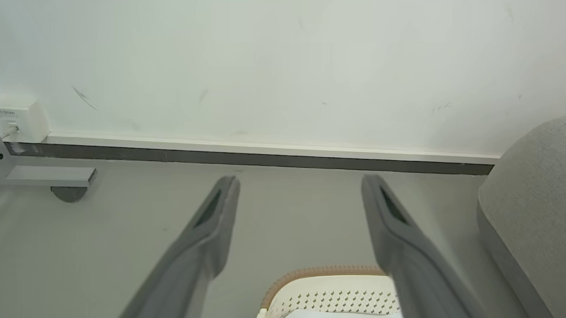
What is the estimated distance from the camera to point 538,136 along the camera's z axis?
1.710ft

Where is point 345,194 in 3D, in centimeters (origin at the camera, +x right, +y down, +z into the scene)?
(16.3, 9.3, 78.4)

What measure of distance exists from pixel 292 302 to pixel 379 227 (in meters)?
0.412

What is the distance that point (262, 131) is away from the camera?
0.779 m

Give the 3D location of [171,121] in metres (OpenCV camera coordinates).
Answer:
(-0.270, -0.093, 0.752)

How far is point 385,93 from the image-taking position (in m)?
0.723

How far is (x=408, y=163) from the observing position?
855mm

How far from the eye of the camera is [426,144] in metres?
0.823

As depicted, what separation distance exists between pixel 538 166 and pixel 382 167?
39.1 cm

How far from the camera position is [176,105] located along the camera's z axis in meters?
0.726

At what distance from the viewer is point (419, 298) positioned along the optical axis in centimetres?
6.5

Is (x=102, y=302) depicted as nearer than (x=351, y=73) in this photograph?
Yes

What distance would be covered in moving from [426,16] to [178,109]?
0.585m

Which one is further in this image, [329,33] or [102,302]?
[329,33]

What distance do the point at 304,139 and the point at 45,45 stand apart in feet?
1.980

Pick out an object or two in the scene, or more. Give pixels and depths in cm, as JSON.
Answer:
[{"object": "white wall box", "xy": [17, 120], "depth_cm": 67.9}]

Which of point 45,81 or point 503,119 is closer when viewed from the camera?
point 45,81

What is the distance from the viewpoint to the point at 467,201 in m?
0.797
